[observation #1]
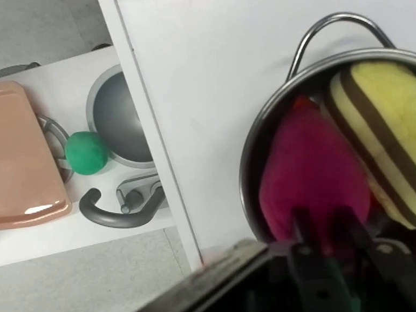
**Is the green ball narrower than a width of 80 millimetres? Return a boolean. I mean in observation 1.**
True

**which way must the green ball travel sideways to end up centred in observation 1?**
Right

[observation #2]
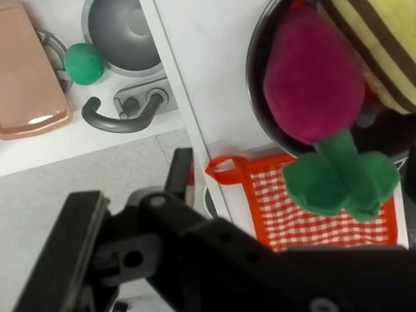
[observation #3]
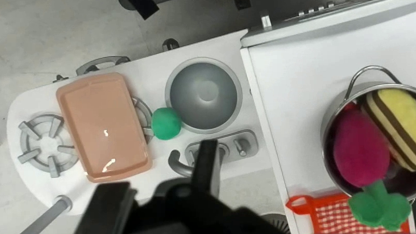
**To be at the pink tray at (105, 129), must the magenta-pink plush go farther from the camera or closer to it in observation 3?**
Farther

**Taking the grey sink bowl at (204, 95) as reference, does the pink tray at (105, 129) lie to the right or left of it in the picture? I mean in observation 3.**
Left

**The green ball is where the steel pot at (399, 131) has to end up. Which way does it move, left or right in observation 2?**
Left

